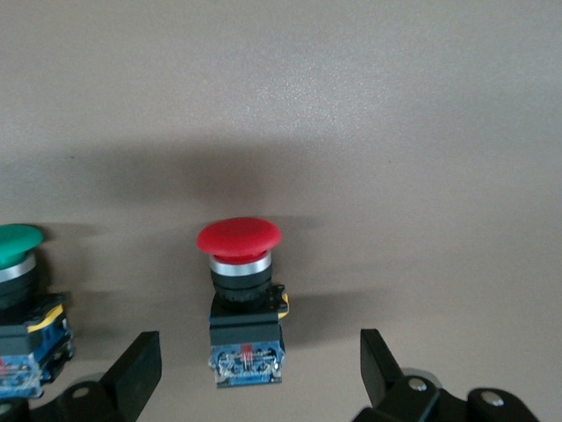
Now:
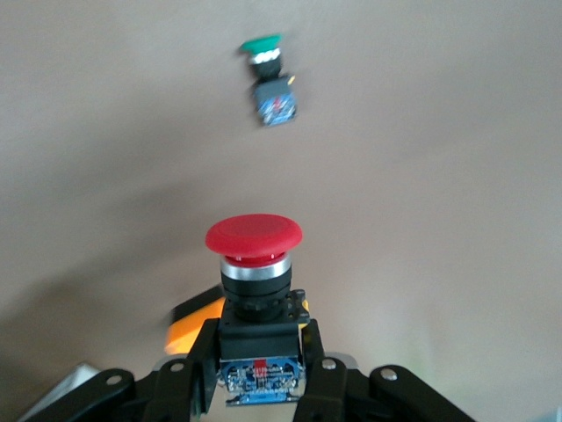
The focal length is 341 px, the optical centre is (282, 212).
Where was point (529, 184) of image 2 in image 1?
out of view
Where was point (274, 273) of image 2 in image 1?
moved
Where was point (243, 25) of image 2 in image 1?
out of view
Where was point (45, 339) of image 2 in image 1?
out of view
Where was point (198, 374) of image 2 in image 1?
on the gripper
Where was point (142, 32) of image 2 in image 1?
out of view
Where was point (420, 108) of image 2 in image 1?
[327, 393]
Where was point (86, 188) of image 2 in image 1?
out of view
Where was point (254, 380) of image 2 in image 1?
moved
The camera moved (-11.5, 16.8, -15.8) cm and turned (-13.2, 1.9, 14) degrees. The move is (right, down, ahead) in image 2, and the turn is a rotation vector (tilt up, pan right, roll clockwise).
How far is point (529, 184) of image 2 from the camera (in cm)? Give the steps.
Match in image 1: out of view, so can't triangulate
Depth by eye ≈ 45.3 cm
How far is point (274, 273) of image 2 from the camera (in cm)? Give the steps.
Match in image 1: it moved, so can't triangulate
Depth by eye ≈ 13.4 cm
